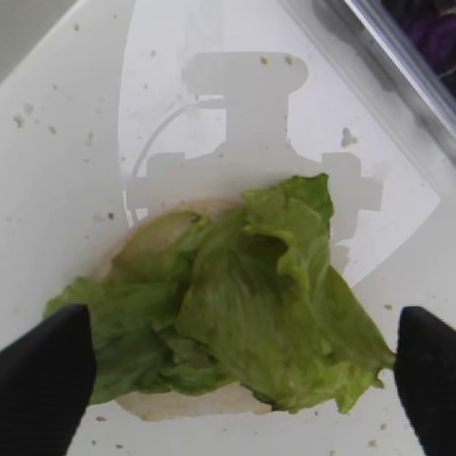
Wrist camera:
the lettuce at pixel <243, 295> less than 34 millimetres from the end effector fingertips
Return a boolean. true
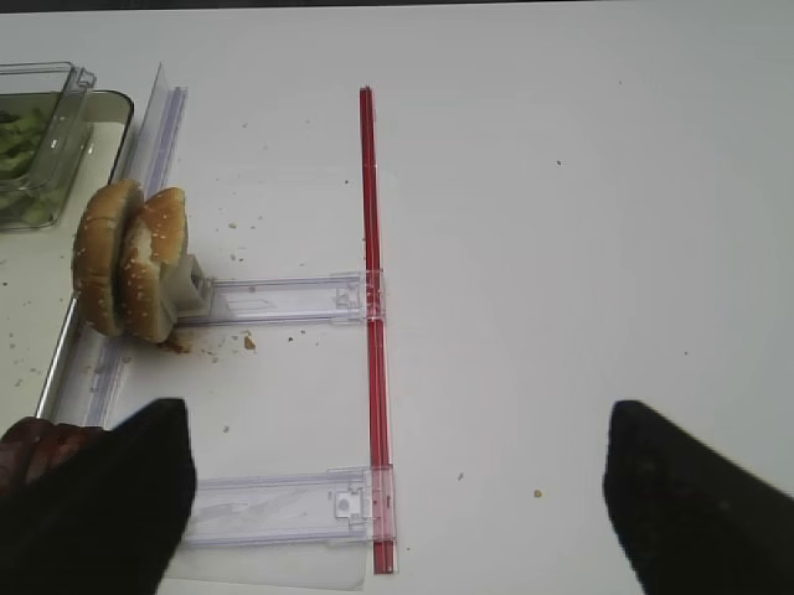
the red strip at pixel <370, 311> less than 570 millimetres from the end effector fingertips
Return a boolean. true
